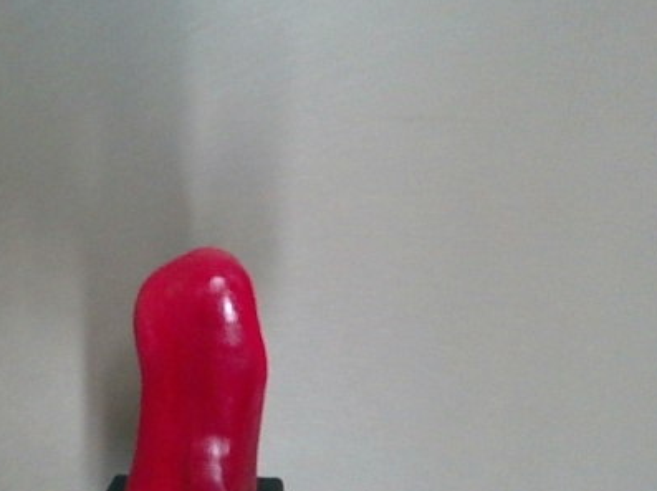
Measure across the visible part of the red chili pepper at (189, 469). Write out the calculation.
Real size: about 2.5 cm
Edges: (132, 466), (255, 473)
Size in pixels = sqrt((255 - 132)^2 + (473 - 466)^2) = 123 px
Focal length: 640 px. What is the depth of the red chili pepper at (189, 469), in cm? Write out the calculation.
Depth = focal length * real size / size in pixels = 640 * 2.5 / 123 = 13.0 cm
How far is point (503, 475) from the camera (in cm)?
24.6
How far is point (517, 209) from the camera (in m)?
0.234
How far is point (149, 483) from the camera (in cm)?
12.9
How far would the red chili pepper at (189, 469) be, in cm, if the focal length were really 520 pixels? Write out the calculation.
Depth = focal length * real size / size in pixels = 520 * 2.5 / 123 = 10.6 cm
